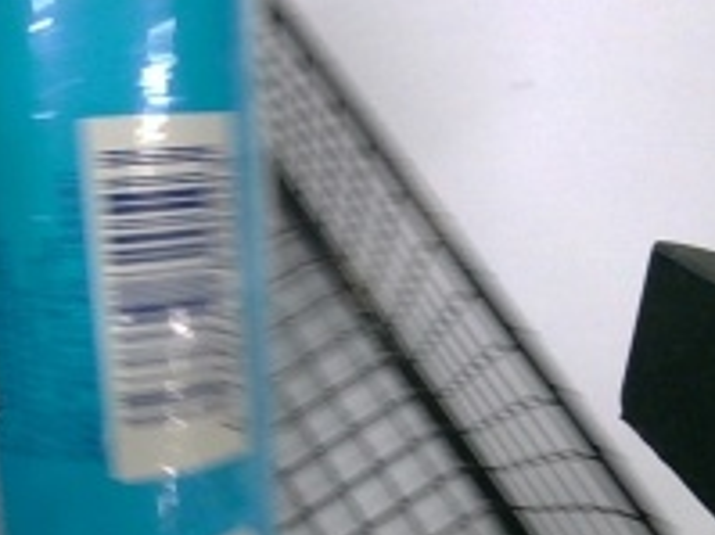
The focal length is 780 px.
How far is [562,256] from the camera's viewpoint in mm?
253

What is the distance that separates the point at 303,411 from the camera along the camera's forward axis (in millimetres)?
235

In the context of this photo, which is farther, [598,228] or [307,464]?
[598,228]

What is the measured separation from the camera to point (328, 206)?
249mm

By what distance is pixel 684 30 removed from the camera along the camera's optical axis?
278 millimetres

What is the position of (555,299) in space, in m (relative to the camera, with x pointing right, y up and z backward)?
(0.059, -0.010, -0.249)

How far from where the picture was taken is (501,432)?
0.776 ft

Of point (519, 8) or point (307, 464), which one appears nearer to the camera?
point (307, 464)

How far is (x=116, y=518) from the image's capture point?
0.374 ft

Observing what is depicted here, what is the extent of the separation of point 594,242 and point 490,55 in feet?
0.234

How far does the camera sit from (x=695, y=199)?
0.261 meters

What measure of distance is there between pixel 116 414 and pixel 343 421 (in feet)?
0.415

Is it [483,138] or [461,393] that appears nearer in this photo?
[461,393]

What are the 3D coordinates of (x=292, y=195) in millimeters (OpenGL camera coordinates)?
(-22, 23, -251)

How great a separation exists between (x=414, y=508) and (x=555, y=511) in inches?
1.57

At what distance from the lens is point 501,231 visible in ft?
0.833
